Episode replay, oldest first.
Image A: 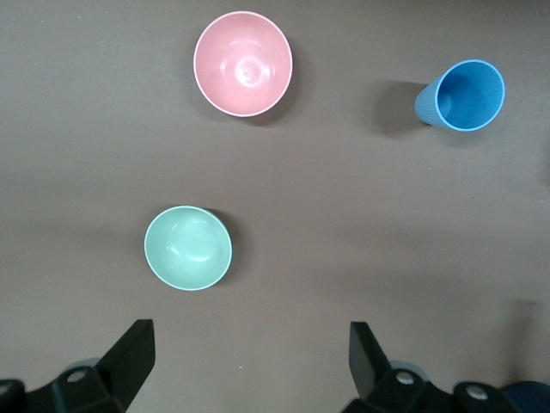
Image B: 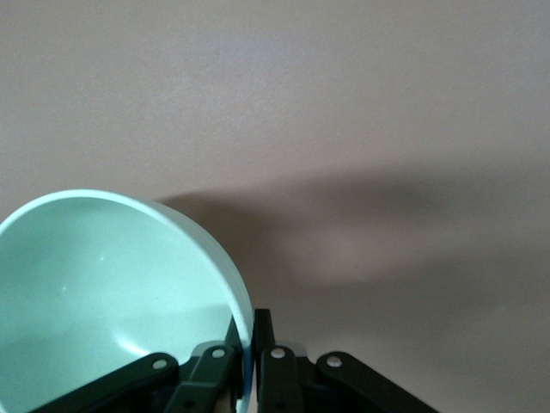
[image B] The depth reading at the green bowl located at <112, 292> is 18.3 cm.
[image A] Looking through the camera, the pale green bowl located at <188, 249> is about 56.0 cm away.
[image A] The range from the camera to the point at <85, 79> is 51.3 cm.
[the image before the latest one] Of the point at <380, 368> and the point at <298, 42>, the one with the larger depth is the point at <298, 42>.
